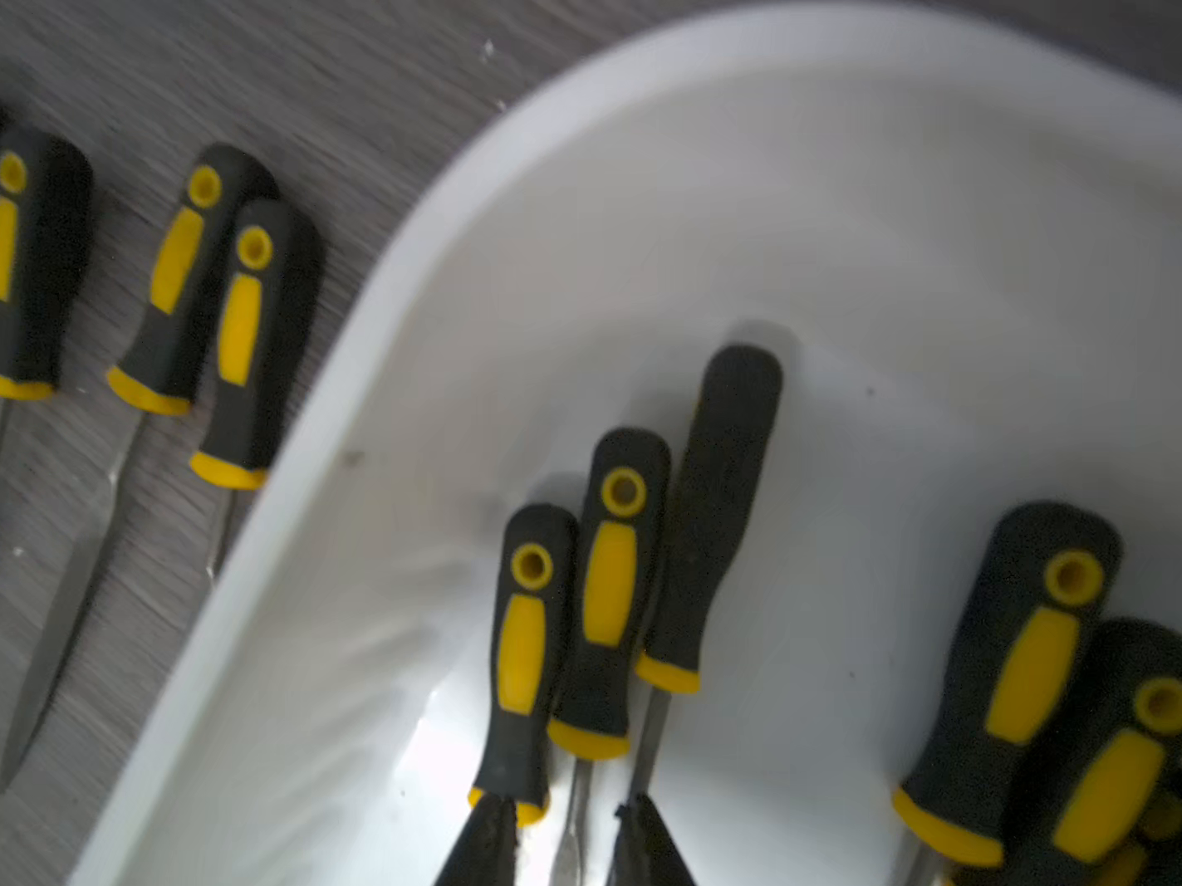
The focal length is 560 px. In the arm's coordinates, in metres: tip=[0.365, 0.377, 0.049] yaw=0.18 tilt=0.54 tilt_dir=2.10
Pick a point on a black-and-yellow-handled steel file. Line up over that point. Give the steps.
Black-and-yellow-handled steel file: pixel (1144, 690)
Going straight down, the gripper lands at: (599, 764)
Error right in the picture ≈ 0.091 m
Error up in the picture ≈ 0.023 m
Picture right, in the arm's axes = (cos(yaw), sin(yaw)) = (cos(0.18), sin(0.18)) = (0.984, 0.179)
Picture up, in the arm's axes = (-sin(yaw), cos(yaw)) = (-0.179, 0.984)
Move = error right × picture right + error up × picture up = 0.091 × (0.984, 0.179) + 0.023 × (-0.179, 0.984) = (0.085, 0.039) m
Target = tip + move = (0.365, 0.377) + (0.085, 0.039) = (0.450, 0.416) m
Distance to move = √(0.085² + 0.039²) = 0.094 m
Already lined up (within 0.02 m)? 0.094 ≥ 0.02, so no
